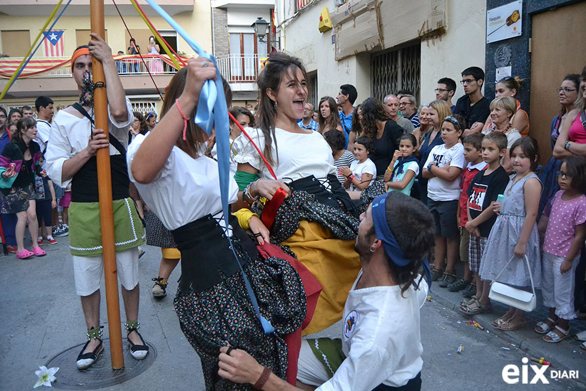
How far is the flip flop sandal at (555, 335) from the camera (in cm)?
352.5
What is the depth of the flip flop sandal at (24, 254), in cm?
655.1
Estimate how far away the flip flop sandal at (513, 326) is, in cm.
376.0
